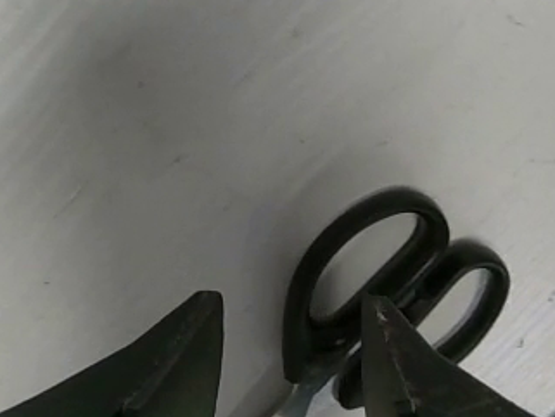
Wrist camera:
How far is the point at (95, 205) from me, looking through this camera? about 153 mm
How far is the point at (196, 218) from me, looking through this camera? about 162 mm
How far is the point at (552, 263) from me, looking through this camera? about 203 mm
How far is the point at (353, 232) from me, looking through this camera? about 173 mm
